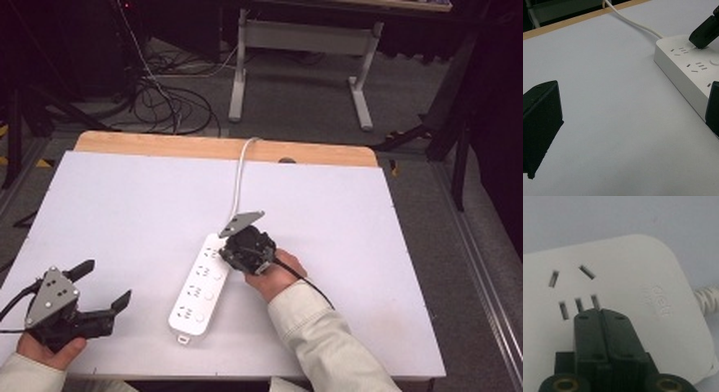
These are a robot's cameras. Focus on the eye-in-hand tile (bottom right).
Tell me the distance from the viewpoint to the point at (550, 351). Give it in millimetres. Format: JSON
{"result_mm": 106}
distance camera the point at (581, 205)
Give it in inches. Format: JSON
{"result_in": 7.1}
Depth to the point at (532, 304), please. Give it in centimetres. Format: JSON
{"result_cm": 11.3}
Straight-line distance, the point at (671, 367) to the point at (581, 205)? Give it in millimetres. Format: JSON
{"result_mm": 111}
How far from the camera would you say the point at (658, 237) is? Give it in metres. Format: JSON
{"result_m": 0.180}
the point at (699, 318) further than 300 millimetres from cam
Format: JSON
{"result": false}
